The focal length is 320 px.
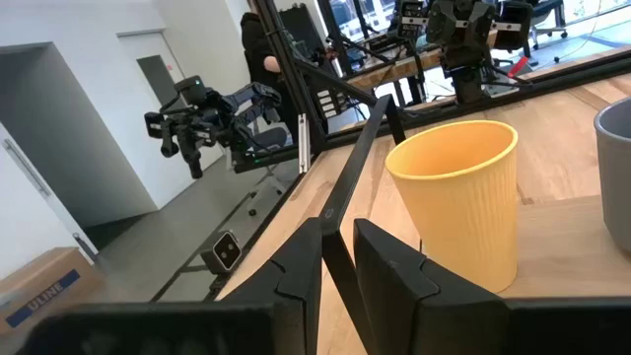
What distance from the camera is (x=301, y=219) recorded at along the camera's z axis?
1.742 ft

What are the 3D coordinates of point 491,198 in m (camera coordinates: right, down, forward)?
(0.101, 0.013, 0.183)

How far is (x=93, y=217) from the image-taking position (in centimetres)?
401.0

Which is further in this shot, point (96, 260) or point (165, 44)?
point (165, 44)

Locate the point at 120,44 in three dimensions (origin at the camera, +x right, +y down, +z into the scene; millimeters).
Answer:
(-2299, -1571, 3801)

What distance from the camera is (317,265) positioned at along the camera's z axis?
0.076 metres

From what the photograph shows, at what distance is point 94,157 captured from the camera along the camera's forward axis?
3.647 metres

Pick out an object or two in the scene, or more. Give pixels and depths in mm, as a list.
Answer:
- yellow-orange cup [458,198]: 182 mm

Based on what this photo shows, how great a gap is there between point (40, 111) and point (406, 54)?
3.930 m

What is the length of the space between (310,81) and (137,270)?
2437mm

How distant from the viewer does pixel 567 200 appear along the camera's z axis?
27.4 cm

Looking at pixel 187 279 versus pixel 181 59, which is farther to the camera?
pixel 181 59

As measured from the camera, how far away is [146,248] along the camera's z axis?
292.0cm

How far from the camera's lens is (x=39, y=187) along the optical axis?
121.90 inches

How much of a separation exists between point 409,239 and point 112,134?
3932 millimetres

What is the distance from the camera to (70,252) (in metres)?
2.635

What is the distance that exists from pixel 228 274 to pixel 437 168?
0.335 metres

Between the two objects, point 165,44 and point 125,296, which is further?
point 165,44
